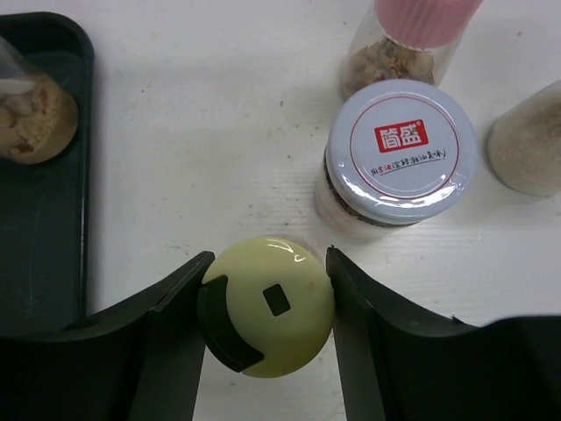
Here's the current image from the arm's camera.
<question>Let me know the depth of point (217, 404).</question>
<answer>21.5 cm</answer>
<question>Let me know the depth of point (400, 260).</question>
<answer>22.7 cm</answer>
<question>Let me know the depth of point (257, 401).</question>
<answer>21.5 cm</answer>
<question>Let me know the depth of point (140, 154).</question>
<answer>24.4 cm</answer>
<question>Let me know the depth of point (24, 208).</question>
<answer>24.0 cm</answer>
